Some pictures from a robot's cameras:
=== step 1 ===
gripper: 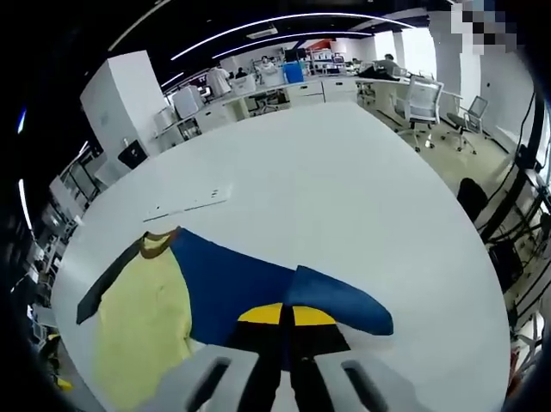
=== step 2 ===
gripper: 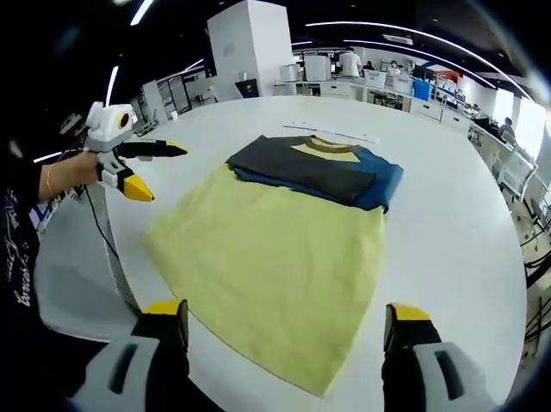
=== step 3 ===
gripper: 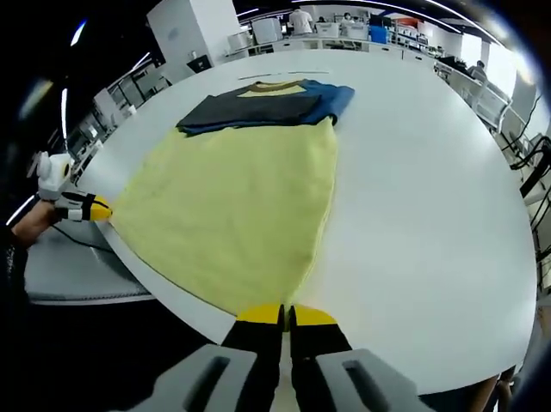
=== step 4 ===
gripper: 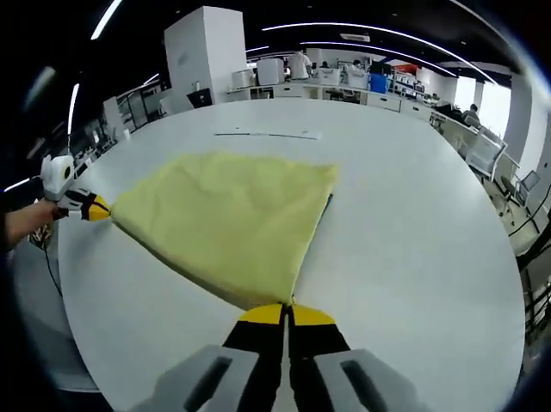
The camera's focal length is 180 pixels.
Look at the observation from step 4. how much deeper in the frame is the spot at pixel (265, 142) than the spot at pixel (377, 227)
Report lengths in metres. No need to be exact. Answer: About 0.18 meters.
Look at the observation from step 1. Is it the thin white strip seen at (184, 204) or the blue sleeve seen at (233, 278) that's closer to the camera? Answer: The blue sleeve.
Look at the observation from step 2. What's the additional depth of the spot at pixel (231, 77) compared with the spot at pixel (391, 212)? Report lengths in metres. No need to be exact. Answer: About 2.04 meters.
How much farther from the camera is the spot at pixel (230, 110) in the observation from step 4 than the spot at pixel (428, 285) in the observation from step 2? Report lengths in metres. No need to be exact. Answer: 0.58 meters.
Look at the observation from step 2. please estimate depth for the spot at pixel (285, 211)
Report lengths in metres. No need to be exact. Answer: About 0.25 meters.
